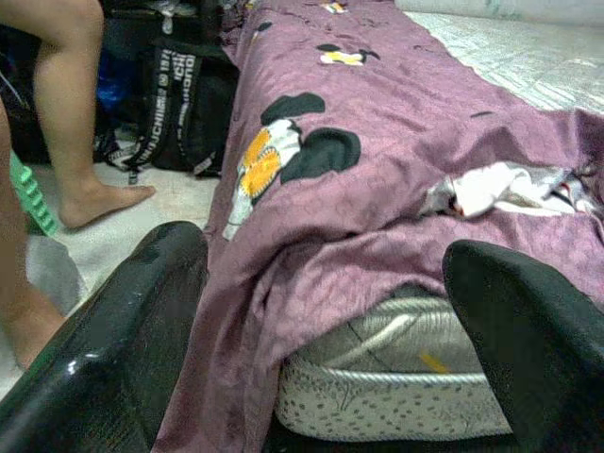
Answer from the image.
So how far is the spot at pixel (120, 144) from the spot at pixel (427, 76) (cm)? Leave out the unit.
98.3
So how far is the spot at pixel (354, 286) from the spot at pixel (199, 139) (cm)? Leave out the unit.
93.3
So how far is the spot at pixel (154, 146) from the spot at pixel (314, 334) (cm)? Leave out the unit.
98.7
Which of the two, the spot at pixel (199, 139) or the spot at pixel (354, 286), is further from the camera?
spot at pixel (199, 139)
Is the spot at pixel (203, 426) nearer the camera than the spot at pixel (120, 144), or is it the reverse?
spot at pixel (203, 426)
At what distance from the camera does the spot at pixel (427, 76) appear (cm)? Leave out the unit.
71.7
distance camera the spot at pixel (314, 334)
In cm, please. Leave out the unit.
29.5
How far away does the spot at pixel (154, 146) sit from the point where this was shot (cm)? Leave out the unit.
111.8
